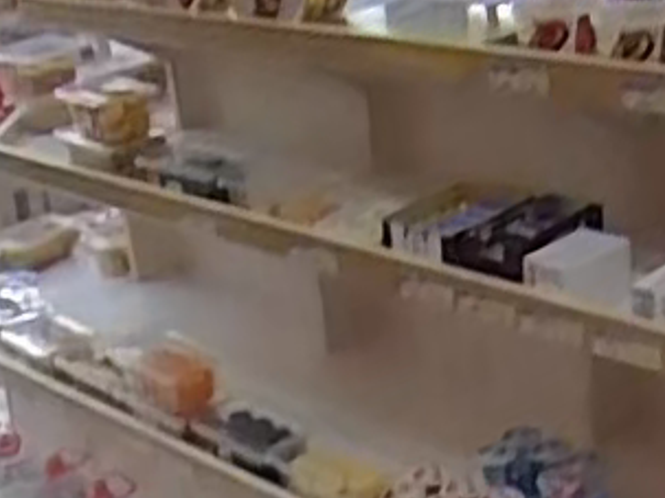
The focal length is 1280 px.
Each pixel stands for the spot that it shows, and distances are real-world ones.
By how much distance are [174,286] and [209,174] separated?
64.3 cm

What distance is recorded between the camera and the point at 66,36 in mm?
2838

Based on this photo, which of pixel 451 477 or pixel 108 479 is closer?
pixel 451 477

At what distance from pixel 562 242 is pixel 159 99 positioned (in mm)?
962

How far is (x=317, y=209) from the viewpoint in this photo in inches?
79.66

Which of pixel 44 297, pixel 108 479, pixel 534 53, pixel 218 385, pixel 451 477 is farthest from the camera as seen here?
pixel 44 297

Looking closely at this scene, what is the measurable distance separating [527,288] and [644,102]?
29.4 centimetres

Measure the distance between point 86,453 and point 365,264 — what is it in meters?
0.92

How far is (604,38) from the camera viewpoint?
171.5 cm

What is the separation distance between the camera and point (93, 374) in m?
2.48

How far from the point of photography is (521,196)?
1863mm

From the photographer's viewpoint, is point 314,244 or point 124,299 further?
point 124,299

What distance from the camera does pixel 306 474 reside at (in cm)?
201.7

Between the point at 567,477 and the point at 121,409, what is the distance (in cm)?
83.9

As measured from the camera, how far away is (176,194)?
2276 mm

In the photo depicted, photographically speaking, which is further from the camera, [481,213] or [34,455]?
[34,455]

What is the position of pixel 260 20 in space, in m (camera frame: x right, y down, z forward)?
(-0.119, -0.375, 2.114)

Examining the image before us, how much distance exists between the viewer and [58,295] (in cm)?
281.9

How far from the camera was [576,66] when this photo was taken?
1.70 metres

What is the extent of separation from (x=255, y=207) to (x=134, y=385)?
0.44m

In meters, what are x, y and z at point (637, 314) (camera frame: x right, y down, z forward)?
(0.385, 0.083, 1.601)

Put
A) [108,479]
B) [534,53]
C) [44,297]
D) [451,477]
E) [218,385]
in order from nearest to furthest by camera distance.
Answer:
[534,53] < [451,477] < [218,385] < [108,479] < [44,297]

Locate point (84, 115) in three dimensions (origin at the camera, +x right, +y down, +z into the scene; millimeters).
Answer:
(-459, -248, 2394)
